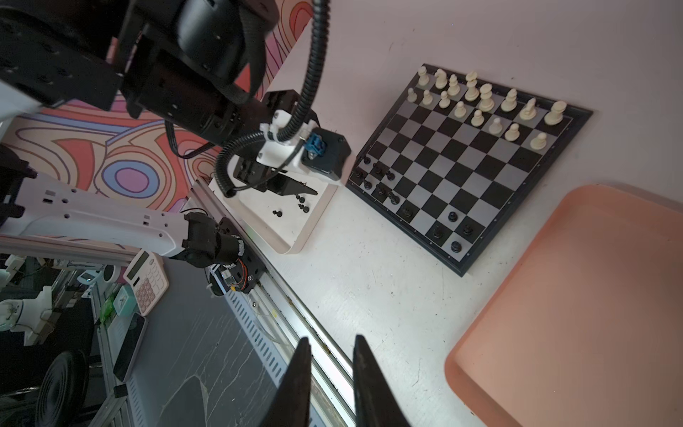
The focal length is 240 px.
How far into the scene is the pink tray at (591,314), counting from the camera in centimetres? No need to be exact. 26 cm, roughly.
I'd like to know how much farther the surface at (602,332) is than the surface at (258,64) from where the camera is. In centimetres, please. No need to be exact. 8 cm more distance.
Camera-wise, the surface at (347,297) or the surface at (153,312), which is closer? The surface at (347,297) is in front.
